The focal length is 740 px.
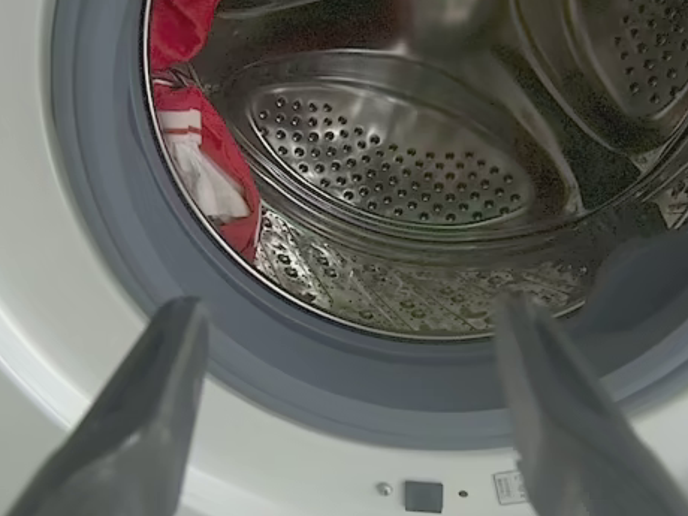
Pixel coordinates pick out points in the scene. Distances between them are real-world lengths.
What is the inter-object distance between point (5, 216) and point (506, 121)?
1.541 ft

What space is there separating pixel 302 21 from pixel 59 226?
38.5 cm

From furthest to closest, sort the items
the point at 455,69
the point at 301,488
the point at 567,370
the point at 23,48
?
the point at 455,69
the point at 301,488
the point at 23,48
the point at 567,370

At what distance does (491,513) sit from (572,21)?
42.6 centimetres

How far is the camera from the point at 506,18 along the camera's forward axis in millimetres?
644

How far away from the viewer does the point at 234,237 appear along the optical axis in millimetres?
489

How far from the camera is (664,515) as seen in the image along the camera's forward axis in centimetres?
7.0

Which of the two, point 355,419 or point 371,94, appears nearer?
point 355,419

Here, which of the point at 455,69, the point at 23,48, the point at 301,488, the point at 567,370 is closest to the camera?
the point at 567,370

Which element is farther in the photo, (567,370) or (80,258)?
(80,258)

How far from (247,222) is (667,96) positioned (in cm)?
40.4

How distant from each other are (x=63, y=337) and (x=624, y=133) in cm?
52.1

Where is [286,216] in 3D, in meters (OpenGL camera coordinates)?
(-0.058, 0.041, -0.743)

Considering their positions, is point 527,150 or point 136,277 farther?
point 527,150

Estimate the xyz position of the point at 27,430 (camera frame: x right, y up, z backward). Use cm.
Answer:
(-17.7, -9.7, -41.4)

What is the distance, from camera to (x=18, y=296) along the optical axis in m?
0.39

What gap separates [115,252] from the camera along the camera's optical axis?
0.37 metres

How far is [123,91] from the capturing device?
354 millimetres

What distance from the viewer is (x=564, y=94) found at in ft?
2.20

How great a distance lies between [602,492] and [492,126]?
25.71 inches

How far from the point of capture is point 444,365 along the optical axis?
1.376ft

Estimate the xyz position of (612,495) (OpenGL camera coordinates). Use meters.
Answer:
(0.028, -0.025, -0.075)

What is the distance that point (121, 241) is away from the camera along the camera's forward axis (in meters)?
0.36
